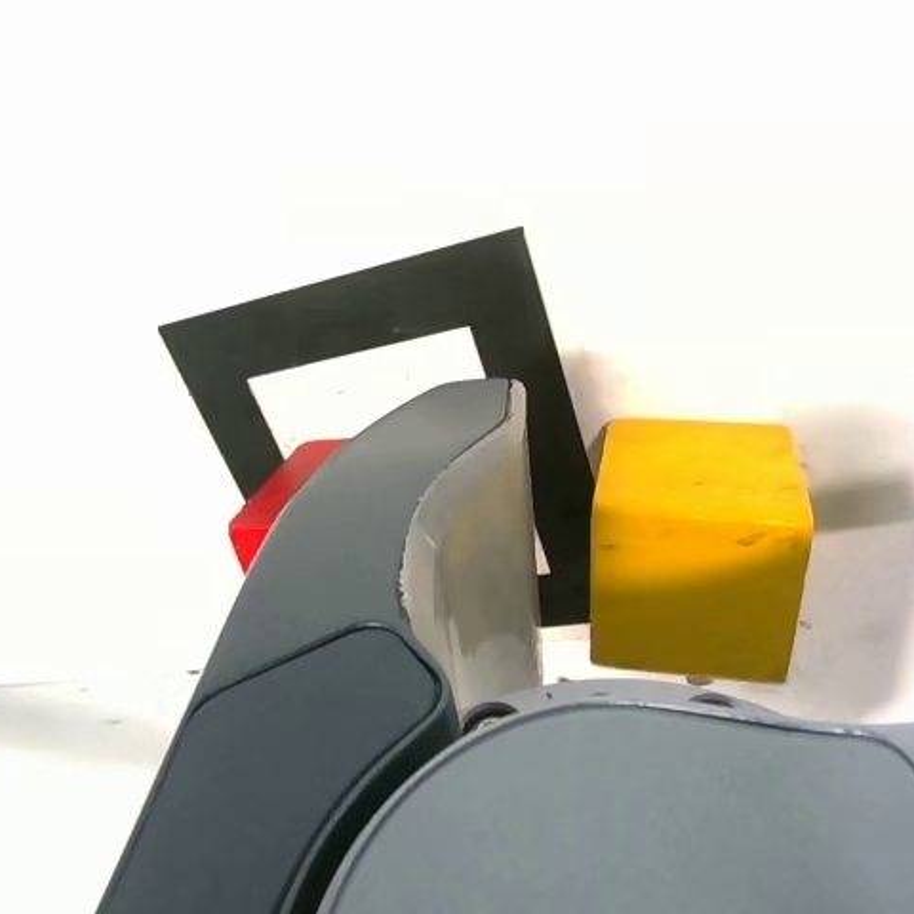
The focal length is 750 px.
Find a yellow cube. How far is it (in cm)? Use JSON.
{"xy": [699, 545], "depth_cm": 13.8}
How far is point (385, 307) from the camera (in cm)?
17.0
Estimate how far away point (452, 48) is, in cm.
14.2
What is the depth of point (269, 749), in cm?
6.5
